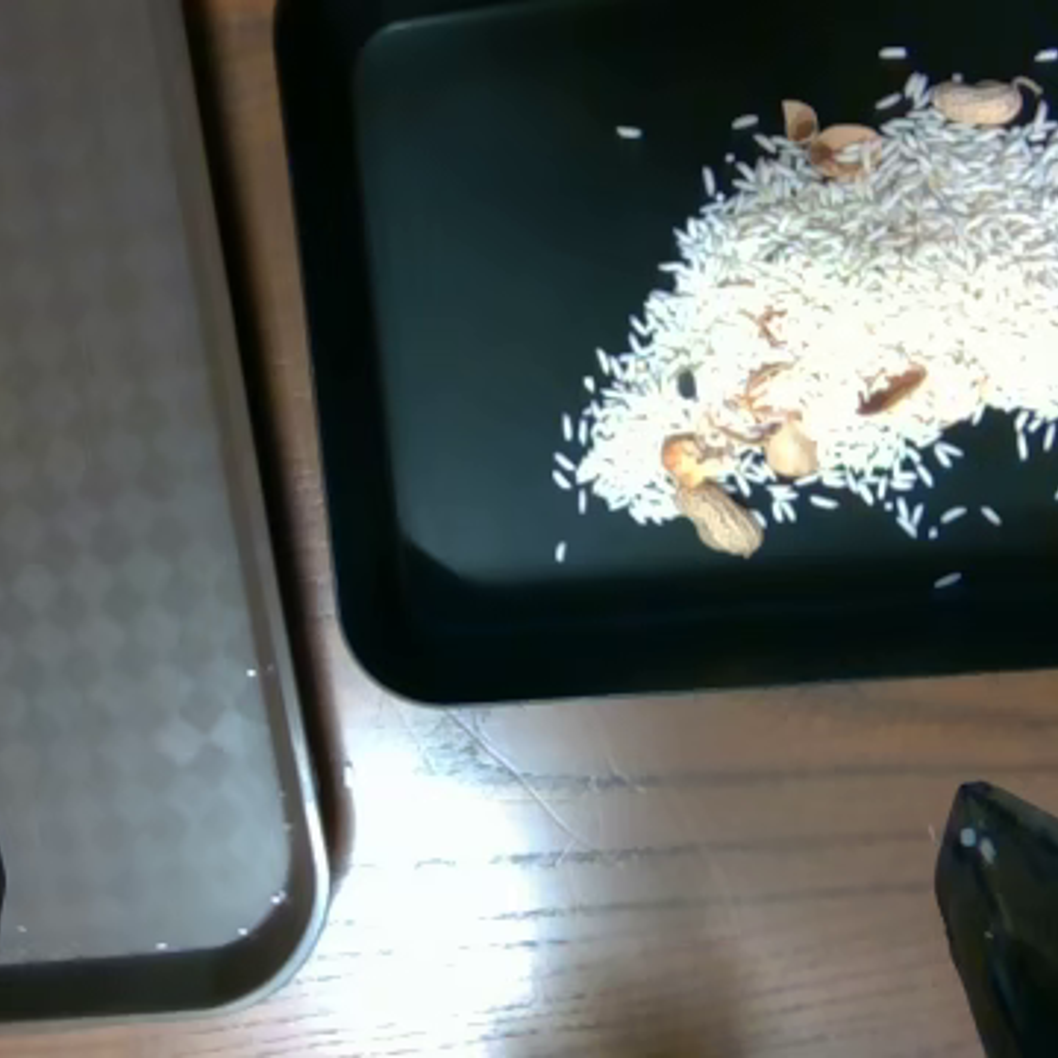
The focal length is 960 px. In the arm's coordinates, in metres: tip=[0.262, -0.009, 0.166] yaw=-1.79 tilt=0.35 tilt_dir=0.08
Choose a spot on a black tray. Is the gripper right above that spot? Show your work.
Black tray: at (489, 218)
Going straight down, the gripper lands at: (517, 588)
Error right in the picture ~ -0.009 m
Error up in the picture ~ 0.100 m
Picture right, in the arm's axes = (cos(yaw), sin(yaw)) = (cos(-1.79), sin(-1.79)) = (-0.217, -0.976)
Picture up, in the arm's axes = (-sin(yaw), cos(yaw)) = (0.976, -0.217)
Move = error right * picture right + error up * picture up = -0.009 * (-0.217, -0.976) + 0.100 * (0.976, -0.217) = (0.100, -0.013) m
Target = tip + move = (0.262, -0.009) + (0.100, -0.013) = (0.362, -0.022) m
Distance to move = sqrt(0.100**2 + (-0.013)**2) = 0.101 m
Lined up (within 0.02 m)? 0.101 >= 0.02, so no
